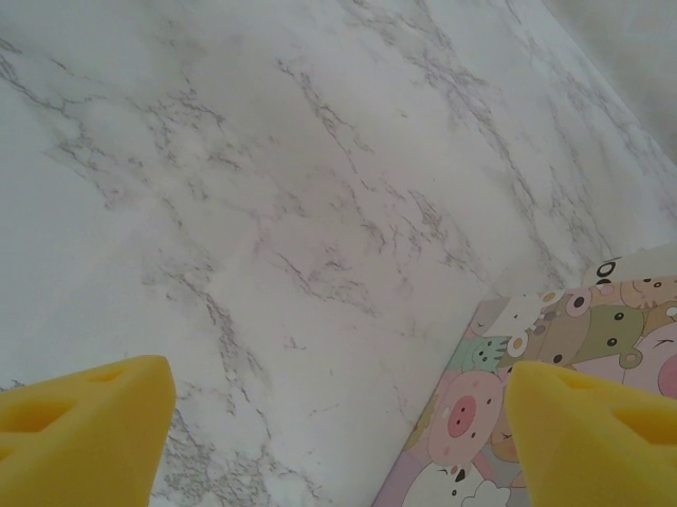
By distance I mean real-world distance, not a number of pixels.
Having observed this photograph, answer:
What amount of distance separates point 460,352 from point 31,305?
0.906 ft

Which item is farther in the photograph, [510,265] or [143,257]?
[510,265]

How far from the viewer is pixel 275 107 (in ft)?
0.963

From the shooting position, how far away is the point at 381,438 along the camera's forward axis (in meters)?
0.280

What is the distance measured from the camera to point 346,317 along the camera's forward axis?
28.6cm

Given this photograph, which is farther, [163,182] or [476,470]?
[163,182]

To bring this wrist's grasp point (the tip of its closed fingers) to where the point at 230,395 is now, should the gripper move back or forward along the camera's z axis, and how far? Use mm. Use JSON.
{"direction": "forward", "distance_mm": 148}

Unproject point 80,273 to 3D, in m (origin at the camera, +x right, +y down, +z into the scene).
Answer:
(-0.139, 0.011, 0.222)

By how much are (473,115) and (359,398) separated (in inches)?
10.75

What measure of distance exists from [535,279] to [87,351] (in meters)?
0.354

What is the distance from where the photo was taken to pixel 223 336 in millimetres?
248

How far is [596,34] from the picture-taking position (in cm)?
49.5

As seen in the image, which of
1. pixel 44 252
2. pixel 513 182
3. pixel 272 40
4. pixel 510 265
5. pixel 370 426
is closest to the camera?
pixel 44 252

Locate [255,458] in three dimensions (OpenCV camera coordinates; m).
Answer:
(-0.048, 0.122, 0.242)

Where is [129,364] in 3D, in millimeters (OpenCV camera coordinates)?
(-43, 23, 85)

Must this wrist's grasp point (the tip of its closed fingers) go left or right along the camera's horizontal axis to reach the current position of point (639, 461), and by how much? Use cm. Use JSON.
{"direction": "right", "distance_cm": 4.0}

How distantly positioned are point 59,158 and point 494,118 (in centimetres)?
35.8

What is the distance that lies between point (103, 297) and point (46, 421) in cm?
17.0

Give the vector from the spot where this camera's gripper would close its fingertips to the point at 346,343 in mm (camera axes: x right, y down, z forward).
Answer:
(6, 33, 187)

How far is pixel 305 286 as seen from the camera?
0.909ft

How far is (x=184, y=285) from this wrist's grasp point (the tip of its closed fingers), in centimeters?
17.5

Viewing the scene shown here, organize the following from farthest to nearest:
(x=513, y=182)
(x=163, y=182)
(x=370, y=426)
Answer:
(x=513, y=182)
(x=370, y=426)
(x=163, y=182)

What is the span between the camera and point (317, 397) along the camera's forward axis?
0.266m

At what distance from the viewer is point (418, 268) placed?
32.1 cm

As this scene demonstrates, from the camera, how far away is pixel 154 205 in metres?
0.245

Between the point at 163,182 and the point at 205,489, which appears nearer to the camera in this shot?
the point at 205,489

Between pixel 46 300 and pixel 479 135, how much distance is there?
356 mm
